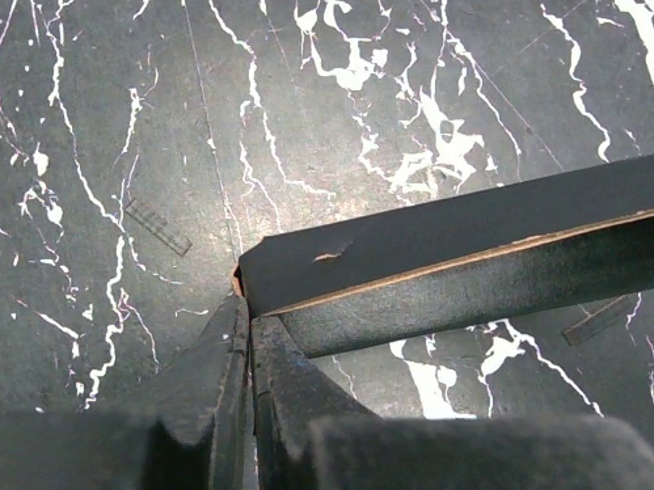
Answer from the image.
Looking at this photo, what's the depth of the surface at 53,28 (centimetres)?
22.3 cm
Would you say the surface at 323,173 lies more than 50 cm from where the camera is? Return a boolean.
false
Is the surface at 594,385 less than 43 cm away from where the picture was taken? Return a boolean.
true
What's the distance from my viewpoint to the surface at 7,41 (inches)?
8.6 in
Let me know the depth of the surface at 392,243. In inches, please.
5.6 in
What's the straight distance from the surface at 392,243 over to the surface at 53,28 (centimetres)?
17.6 cm
